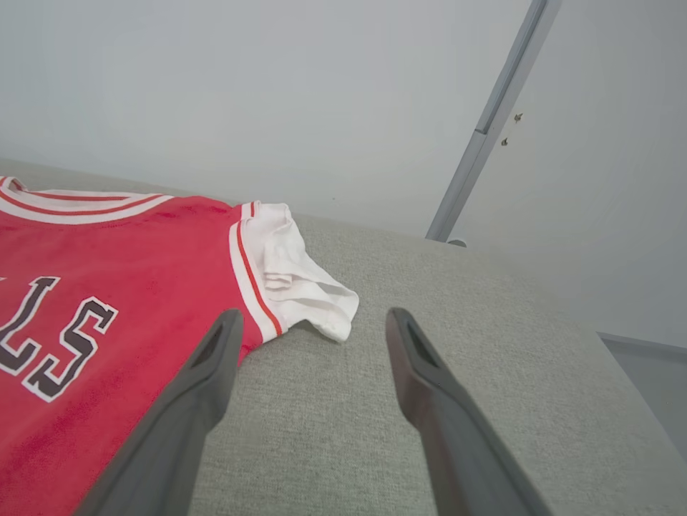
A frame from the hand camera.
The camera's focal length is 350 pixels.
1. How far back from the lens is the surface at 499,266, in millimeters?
404
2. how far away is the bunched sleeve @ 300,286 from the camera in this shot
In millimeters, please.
258
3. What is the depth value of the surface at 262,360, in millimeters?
215
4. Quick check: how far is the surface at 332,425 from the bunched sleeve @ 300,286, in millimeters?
99
